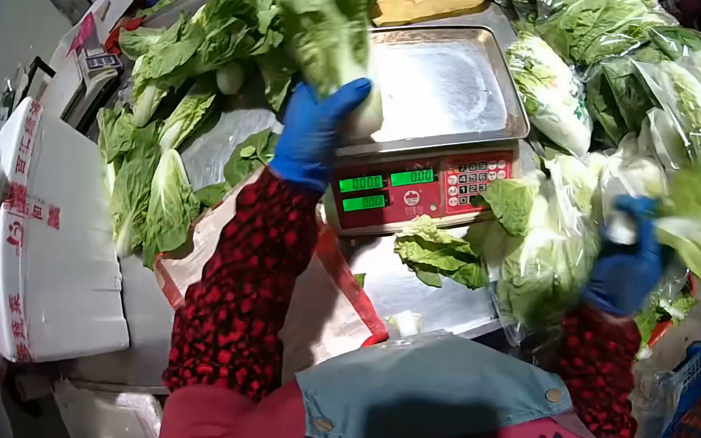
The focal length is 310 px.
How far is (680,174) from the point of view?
0.515 ft

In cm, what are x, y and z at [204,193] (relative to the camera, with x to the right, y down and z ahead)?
(-29.2, -4.6, 56.6)

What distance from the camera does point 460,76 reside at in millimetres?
442

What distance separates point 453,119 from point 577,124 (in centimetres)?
24.3

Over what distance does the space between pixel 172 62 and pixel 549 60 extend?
2.329ft

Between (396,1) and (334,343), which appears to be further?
(396,1)

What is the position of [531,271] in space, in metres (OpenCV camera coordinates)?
(0.267, 0.082, 0.405)

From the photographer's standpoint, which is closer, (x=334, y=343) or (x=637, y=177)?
(x=637, y=177)

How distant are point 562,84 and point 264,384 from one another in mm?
620

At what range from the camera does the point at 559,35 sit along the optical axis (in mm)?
416

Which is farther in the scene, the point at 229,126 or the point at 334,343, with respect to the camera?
the point at 229,126

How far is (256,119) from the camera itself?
1.903 feet

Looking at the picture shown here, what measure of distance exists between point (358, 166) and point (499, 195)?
0.206 metres

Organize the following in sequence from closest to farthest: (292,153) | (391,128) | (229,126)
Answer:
1. (292,153)
2. (391,128)
3. (229,126)

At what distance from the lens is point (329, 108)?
26.8 centimetres

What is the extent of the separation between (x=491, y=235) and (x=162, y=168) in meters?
0.631

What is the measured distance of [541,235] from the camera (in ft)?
1.345

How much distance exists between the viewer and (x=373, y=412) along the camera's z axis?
212 millimetres

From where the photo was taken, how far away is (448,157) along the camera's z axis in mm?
447

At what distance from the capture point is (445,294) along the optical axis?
1.604 feet

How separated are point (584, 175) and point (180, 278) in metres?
0.743

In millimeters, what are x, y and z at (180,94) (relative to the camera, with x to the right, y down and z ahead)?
(-367, -247, 540)

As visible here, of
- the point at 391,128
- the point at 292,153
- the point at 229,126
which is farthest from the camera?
the point at 229,126
